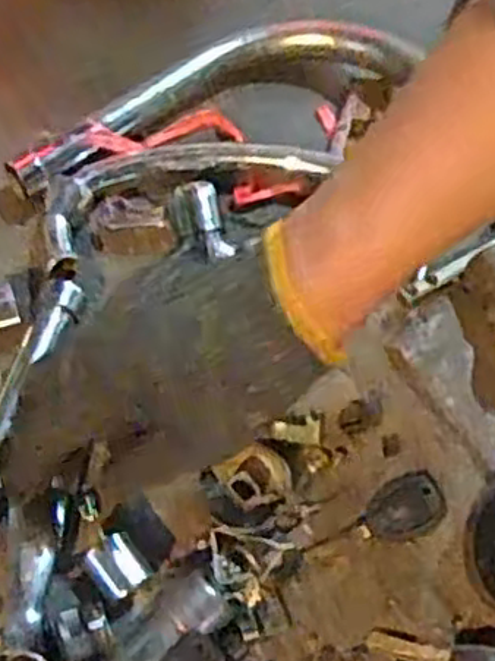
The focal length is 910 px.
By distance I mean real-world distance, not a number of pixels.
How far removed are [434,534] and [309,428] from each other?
0.277ft

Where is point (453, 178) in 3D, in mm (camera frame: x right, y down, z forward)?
(71, -52, 343)

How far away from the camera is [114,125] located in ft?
1.824

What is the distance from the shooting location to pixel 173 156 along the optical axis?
545 mm

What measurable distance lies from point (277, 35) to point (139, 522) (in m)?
0.304

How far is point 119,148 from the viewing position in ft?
1.793

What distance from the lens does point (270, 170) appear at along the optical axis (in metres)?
0.548

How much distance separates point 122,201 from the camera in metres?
0.543

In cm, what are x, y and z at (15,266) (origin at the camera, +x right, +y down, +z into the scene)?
(-13.7, -3.8, 53.8)

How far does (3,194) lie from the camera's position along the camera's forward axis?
1.782 ft

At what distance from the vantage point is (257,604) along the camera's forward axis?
1.496 feet

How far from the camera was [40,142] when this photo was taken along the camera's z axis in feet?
1.864

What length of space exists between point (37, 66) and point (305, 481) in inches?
12.53

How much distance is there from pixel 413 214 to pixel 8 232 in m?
0.278

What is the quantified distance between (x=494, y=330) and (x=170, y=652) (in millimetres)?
237

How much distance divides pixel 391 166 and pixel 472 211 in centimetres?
3.4

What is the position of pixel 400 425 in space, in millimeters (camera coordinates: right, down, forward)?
(80, 51, 491)

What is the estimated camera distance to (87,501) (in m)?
0.471
